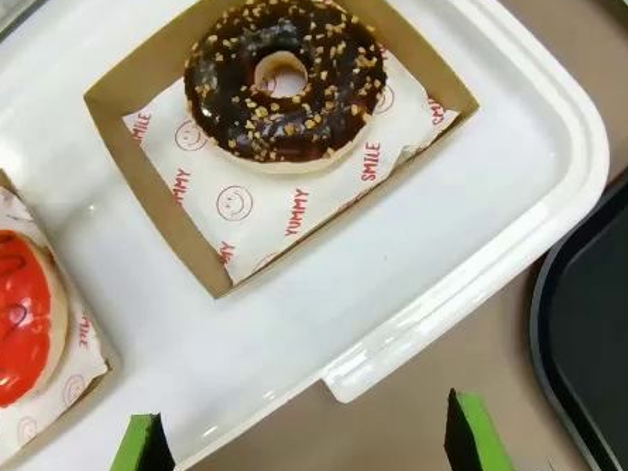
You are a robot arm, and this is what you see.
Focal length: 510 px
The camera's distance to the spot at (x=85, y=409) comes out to 23.6 cm.
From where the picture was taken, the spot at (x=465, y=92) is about 21.8 cm away.
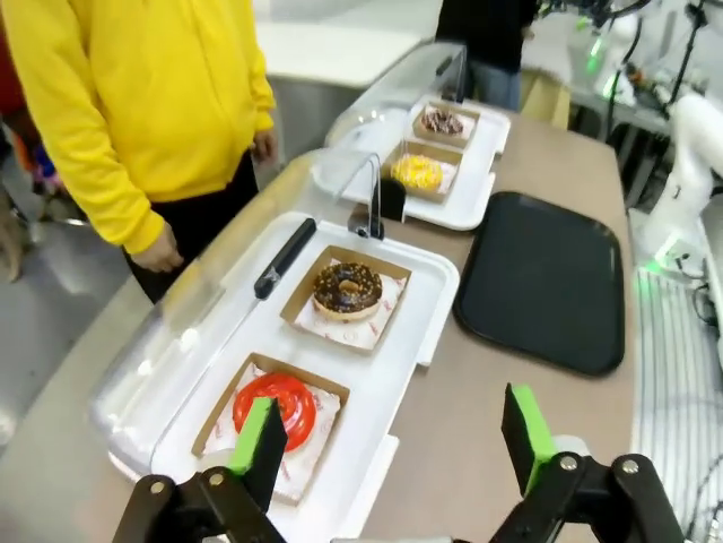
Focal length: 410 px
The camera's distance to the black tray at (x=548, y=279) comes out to 59.9 cm.
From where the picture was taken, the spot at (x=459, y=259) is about 62.3 cm away.
